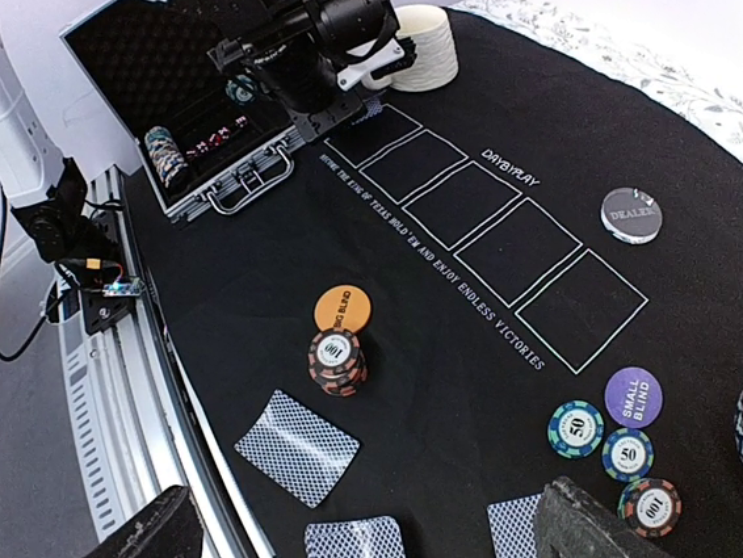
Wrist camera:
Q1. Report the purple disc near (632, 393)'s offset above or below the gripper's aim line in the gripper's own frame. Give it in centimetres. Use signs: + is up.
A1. -10.6

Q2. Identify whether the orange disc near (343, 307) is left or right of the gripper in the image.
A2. left

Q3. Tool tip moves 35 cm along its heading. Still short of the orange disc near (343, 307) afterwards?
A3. No.

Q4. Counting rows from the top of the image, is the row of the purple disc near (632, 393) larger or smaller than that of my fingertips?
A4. Smaller.

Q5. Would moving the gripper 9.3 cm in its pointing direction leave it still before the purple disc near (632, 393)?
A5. Yes.

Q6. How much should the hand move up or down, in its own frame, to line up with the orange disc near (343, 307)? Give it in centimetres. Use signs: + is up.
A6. -9.4

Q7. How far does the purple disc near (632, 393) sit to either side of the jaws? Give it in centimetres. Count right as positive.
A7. +19.7

